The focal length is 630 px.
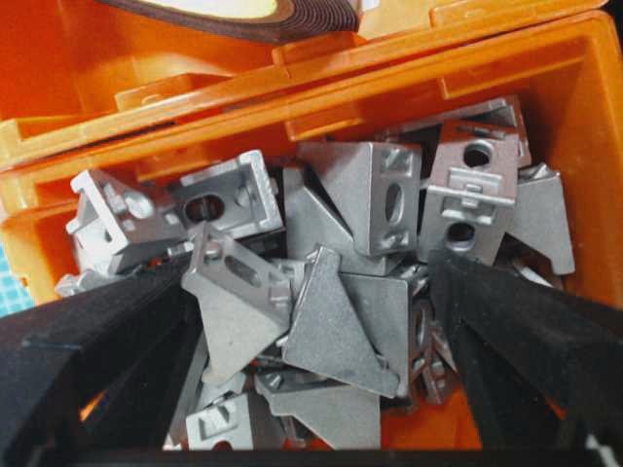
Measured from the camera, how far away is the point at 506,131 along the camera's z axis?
6.53 inches

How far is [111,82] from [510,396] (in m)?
0.16

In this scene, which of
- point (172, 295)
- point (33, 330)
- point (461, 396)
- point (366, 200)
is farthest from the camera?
point (461, 396)

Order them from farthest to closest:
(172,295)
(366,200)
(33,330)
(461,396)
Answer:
(461,396)
(366,200)
(172,295)
(33,330)

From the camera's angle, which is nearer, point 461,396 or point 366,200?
point 366,200

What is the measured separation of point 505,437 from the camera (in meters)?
0.11

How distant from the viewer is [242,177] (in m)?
0.15

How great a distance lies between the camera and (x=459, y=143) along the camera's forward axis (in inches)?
6.41

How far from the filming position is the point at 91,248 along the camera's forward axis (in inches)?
6.13

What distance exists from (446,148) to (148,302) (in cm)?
8.8

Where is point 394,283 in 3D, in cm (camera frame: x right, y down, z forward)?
(2.1, 1.0, 15.0)

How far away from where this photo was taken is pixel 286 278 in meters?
0.15

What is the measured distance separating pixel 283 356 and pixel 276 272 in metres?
0.02

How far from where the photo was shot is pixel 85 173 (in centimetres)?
13.5

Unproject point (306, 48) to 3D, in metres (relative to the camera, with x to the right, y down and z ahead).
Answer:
(0.000, -0.044, 0.142)

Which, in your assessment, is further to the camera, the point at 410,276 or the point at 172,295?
the point at 410,276

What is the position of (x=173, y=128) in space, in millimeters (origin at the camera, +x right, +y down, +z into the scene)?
(-30, -25, 140)

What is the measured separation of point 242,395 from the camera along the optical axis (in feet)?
0.53

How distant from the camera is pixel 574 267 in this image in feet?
0.58

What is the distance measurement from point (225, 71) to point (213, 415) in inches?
4.24

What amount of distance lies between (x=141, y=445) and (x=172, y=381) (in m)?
0.02

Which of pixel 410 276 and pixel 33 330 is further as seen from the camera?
pixel 410 276

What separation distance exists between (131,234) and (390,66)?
69 mm
